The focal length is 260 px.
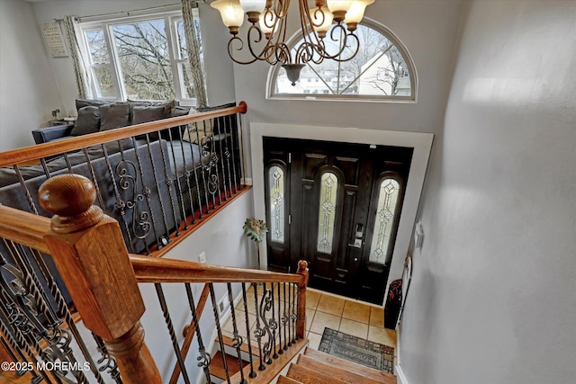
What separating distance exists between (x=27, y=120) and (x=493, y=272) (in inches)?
262

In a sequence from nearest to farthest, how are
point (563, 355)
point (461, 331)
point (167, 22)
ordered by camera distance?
point (563, 355), point (461, 331), point (167, 22)

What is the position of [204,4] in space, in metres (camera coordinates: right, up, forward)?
(-1.08, 2.43, 3.38)

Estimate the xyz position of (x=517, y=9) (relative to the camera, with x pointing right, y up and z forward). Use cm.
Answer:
(99, 78, 111)

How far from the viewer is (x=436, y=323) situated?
1.61 meters

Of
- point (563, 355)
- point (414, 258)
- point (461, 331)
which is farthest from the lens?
point (414, 258)

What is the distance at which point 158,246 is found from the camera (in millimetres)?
2133

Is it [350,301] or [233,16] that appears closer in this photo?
[233,16]

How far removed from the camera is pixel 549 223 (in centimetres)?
74

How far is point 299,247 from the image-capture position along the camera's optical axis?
353 cm

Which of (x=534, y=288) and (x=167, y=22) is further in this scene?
(x=167, y=22)

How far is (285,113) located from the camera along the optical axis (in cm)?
287

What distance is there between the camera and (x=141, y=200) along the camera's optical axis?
6.49ft

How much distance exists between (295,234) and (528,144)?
9.12 feet

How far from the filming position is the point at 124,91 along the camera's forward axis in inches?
177

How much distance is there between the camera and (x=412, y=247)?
284 cm

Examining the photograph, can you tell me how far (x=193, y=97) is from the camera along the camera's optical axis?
4109 mm

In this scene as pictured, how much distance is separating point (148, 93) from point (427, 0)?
13.6 feet

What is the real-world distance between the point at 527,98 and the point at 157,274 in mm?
1313

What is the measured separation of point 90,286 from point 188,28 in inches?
157

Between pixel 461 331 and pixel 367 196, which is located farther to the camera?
pixel 367 196

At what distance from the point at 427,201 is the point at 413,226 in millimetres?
491

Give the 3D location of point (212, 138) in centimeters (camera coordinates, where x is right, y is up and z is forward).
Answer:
(-77, 55, 265)
